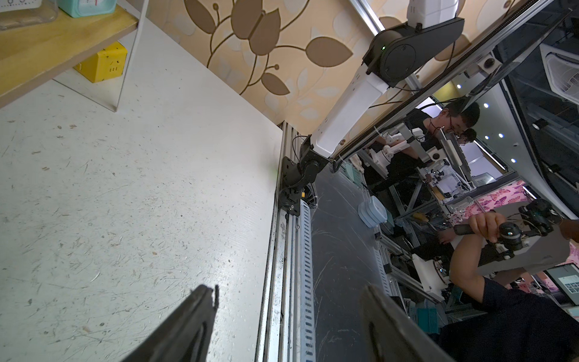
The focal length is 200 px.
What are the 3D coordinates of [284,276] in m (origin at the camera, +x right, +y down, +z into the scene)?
(-0.009, 0.187, 0.420)

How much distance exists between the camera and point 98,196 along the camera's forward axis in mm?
279

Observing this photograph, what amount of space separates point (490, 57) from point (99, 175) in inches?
38.90

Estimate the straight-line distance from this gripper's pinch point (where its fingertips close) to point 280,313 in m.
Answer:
0.328

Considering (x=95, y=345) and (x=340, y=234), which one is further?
(x=340, y=234)

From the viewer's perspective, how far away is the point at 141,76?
0.435 m

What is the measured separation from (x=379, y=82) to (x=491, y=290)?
2.614 feet

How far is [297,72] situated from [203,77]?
1.006 ft

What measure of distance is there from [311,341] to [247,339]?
13.8 cm

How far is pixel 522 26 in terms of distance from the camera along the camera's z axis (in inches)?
22.11

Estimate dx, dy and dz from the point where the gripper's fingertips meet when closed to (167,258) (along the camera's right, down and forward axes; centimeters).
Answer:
(-17.8, 5.7, 20.1)

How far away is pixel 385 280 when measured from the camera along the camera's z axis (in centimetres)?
68.7

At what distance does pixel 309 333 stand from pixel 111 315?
0.316 m

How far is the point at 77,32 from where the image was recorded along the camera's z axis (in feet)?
0.658

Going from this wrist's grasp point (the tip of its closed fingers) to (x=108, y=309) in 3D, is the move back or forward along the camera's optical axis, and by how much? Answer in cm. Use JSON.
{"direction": "forward", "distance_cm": 13.6}

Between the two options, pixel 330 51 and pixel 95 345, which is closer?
pixel 95 345

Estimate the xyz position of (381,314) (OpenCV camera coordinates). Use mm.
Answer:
(35, 47, 76)

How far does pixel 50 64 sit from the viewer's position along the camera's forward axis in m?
0.168

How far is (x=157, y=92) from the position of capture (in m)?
0.444

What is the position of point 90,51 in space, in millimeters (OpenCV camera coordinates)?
(-201, -123, 204)

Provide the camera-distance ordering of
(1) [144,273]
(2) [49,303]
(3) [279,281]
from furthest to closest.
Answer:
(3) [279,281] → (1) [144,273] → (2) [49,303]

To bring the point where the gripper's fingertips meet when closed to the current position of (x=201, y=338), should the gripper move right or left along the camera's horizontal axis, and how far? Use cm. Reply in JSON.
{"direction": "left", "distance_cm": 3.6}

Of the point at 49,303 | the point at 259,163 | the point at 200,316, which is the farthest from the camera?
the point at 259,163

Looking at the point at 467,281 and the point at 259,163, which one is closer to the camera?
the point at 259,163

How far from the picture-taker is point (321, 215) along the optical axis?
0.630 metres

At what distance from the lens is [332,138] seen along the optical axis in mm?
450

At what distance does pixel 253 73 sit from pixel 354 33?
13.58 inches
